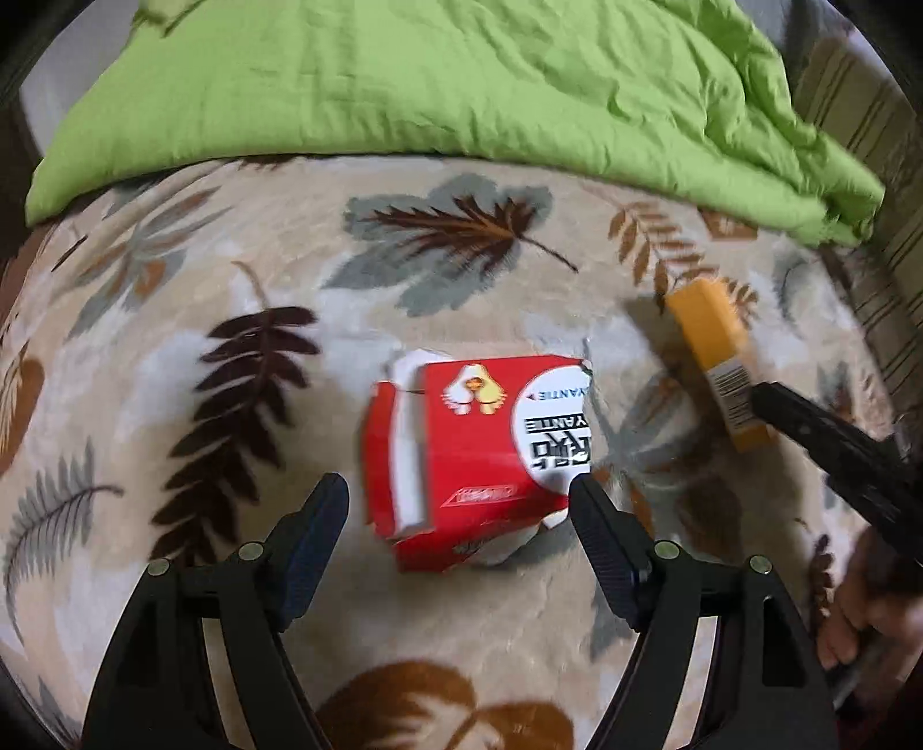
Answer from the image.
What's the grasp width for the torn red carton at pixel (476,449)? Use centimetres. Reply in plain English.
The true width of the torn red carton at pixel (476,449) is 8.7 cm.

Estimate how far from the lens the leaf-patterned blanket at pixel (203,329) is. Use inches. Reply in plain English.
The distance from the camera to the leaf-patterned blanket at pixel (203,329) is 5.6 in.

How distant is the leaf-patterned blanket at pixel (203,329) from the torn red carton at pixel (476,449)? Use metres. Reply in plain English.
In the real scene, the torn red carton at pixel (476,449) and the leaf-patterned blanket at pixel (203,329) are separated by 0.145 m, point to point.

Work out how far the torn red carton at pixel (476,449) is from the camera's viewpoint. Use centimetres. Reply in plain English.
Seen from the camera, the torn red carton at pixel (476,449) lies at a depth of 12.5 cm.

